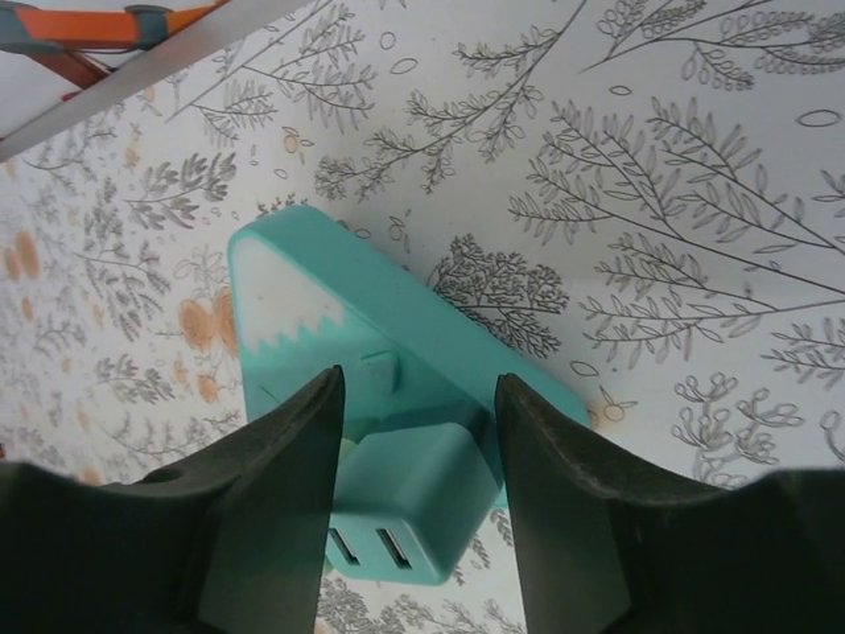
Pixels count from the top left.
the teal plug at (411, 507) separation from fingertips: 3.9 centimeters
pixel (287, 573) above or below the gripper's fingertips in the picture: below
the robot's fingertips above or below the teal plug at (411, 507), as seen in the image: above
